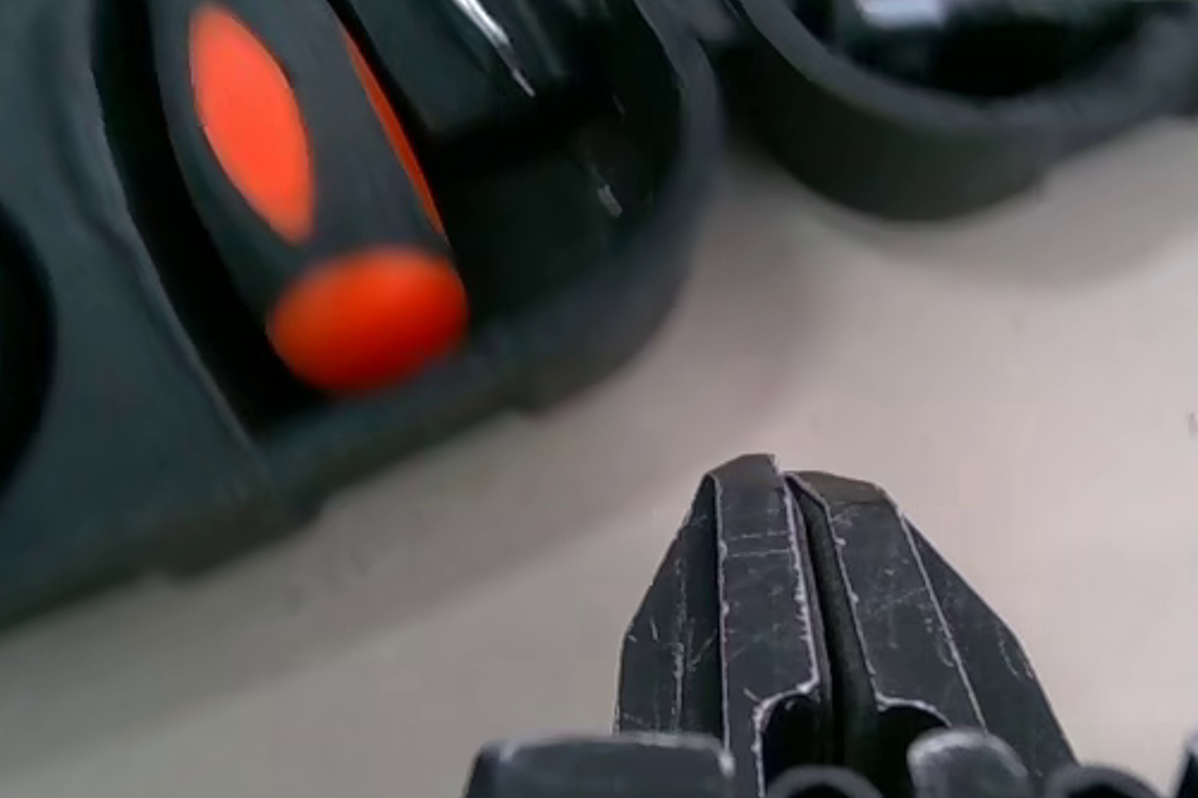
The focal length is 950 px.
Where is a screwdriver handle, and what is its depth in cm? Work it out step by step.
Location: (297, 185)
Opposite edges: (183, 175), (373, 80)
Apparent size = sqrt((373 - 183)^2 + (175 - 80)^2) = 212 px
Real size: about 2.6 cm
Depth = focal length * real size / apparent size = 950 * 2.6 / 212 = 11.7 cm
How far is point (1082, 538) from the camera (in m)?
0.127
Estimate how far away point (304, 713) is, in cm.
11.4
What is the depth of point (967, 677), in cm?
6.5
